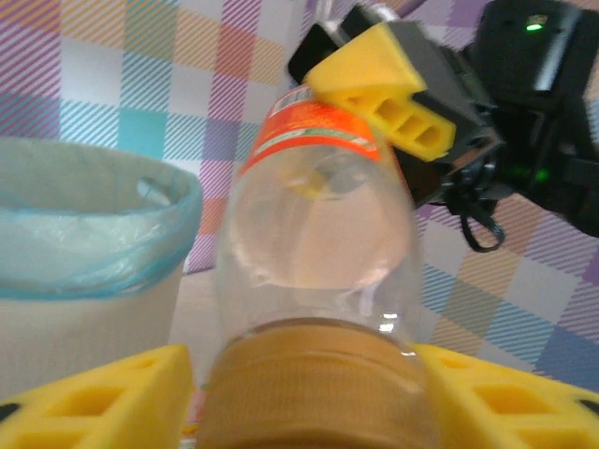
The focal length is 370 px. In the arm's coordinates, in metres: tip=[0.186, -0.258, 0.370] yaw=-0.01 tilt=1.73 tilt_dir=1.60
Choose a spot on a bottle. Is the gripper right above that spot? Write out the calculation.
Bottle: pixel (318, 234)
Going straight down, the gripper lands at: (297, 364)
Gap right in the picture ≈ -0.002 m
Gap up in the picture ≈ 0.004 m
Picture right, in the arm's axes = (cos(yaw), sin(yaw)) = (cos(-0.01), sin(-0.01)) = (1.000, -0.010)
Picture up, in the arm's axes = (-sin(yaw), cos(yaw)) = (0.010, 1.000)
Move = gap right × picture right + gap up × picture up = -0.002 × (1.000, -0.010) + 0.004 × (0.010, 1.000) = (-0.002, 0.004) m
New position = tip + move = (0.186, -0.258) + (-0.002, 0.004) = (0.184, -0.254) m
Length of the move = √((-0.002)² + 0.004²) = 0.004 m
Lined up (within 0.02 m)? 0.004 < 0.02, so yes
